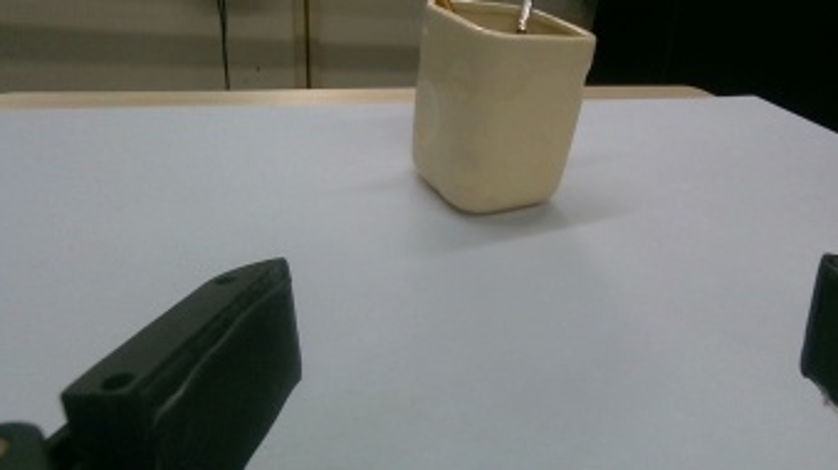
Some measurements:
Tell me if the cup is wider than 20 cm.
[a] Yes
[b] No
[b]
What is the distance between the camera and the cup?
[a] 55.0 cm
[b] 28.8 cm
[b]
